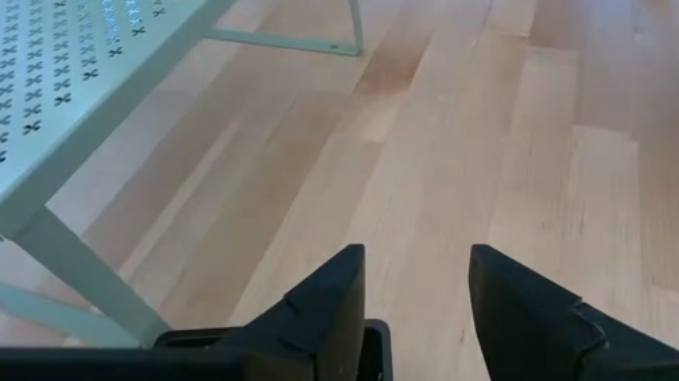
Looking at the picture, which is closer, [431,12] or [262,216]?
[262,216]

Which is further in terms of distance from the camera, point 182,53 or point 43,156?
point 182,53

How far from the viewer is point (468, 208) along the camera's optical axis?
0.298 m

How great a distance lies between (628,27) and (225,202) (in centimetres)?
40.6

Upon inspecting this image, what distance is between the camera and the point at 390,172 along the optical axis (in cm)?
32.9

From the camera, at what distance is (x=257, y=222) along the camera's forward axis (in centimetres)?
31.9

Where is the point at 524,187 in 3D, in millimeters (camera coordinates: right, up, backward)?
(132, 2, -301)

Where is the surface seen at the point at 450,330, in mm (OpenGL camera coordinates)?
(65, -81, -248)

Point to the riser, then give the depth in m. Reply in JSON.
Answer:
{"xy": [90, 37], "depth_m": 0.208}

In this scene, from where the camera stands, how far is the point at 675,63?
35.6 centimetres

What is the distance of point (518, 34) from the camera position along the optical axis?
1.358 ft

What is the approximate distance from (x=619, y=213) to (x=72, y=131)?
1.008ft

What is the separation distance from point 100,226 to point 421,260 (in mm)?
238

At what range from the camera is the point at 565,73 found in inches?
14.55

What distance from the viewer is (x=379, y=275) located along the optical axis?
0.909 feet

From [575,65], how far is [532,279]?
365mm

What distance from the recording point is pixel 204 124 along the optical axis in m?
0.395

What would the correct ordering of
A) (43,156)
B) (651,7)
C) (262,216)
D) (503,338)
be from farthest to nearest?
(651,7) > (262,216) > (43,156) > (503,338)
